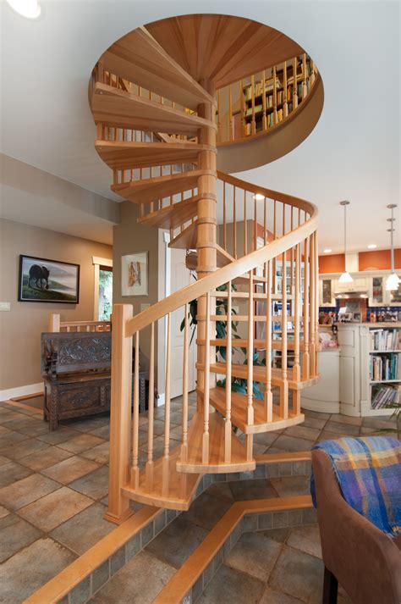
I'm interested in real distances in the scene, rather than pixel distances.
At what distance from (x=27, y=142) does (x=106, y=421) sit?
279 cm

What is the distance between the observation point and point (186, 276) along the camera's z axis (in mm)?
4477

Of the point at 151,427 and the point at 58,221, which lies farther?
the point at 58,221

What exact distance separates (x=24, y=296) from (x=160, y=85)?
11.6ft

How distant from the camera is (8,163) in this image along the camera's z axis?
122 inches

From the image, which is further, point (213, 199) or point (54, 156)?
point (54, 156)

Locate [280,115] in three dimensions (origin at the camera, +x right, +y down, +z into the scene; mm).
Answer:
(855, -1990, 3320)

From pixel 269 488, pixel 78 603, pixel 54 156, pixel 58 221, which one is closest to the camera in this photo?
pixel 78 603

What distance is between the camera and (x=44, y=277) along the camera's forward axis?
4715mm

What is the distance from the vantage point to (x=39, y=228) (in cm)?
469

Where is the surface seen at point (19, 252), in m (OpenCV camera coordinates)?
(-2.58, -0.71, 4.43)

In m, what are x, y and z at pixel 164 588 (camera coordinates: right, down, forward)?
(-0.16, 1.28, 1.39)

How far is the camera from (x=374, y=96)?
2.17 metres

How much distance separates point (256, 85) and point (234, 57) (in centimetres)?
215

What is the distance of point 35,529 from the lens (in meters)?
1.60

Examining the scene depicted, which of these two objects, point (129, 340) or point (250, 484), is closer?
point (129, 340)

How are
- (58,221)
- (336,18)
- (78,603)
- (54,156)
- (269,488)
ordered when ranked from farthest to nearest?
(58,221), (54,156), (269,488), (336,18), (78,603)

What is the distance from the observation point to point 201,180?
2293 millimetres

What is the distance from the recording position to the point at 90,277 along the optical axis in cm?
546

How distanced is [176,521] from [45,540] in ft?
2.37

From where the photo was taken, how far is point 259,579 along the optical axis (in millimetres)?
1567

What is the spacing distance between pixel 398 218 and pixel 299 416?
426 cm

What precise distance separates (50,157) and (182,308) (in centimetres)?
230
